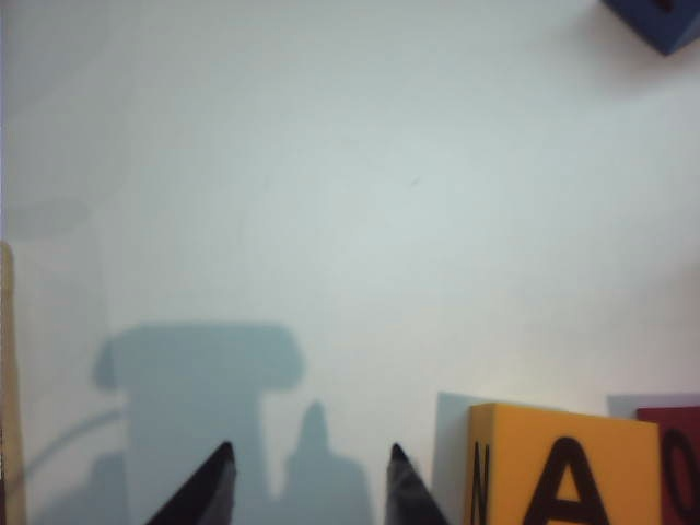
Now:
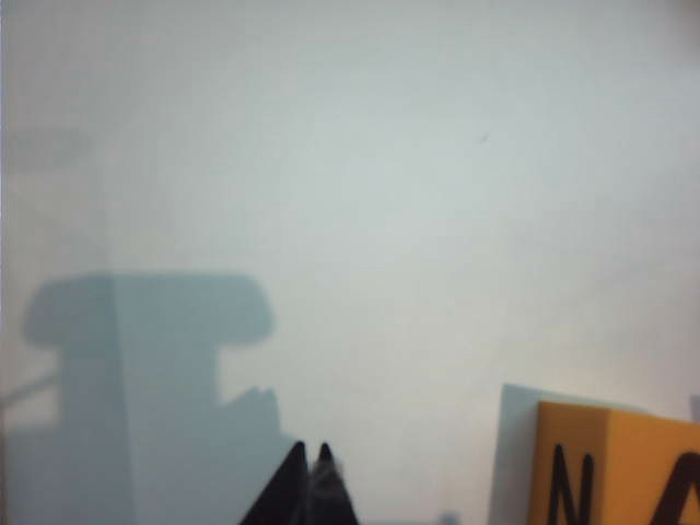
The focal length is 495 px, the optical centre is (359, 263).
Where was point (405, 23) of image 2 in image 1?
[344, 92]
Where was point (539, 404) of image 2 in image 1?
[469, 408]
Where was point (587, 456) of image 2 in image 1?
[487, 447]
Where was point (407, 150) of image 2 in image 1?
[350, 198]
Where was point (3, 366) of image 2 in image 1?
[26, 406]
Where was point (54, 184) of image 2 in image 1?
[62, 253]
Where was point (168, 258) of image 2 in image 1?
[155, 307]
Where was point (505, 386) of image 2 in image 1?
[441, 394]
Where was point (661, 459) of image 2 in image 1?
[539, 444]
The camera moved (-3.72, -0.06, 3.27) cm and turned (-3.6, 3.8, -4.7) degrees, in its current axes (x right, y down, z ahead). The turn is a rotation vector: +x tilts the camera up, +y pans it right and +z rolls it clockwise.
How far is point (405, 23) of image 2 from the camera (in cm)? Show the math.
In image 1: (344, 92)
Lens distortion: small
Corrected for the turn = (344, 92) rotated by (3.6, -3.8, 4.7) degrees = (326, 54)
Shift in x = 326 - 405 = -79 px
Pixels from centre = 326 - 359 = -33 px
Depth = (focal length * move right - pixels from centre * move ahead) / shift = (495 * (-3.72) - (-33) * 3.27) / (-79) = (-1841.4 - (-107.91)) / (-79) = -1733.49 / (-79) = 21.9 cm
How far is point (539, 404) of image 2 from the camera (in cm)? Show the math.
In image 1: (469, 408)
Lens distortion: small
Corrected for the turn = (469, 408) rotated by (3.6, -3.8, 4.7) degrees = (423, 380)
Shift in x = 423 - 539 = -116 px
Pixels from centre = 423 - 359 = 64 px
Depth = (focal length * move right - pixels from centre * move ahead) / shift = (495 * (-3.72) - 64 * 3.27) / (-116) = (-1841.4 - 209.28) / (-116) = -2050.68 / (-116) = 17.7 cm
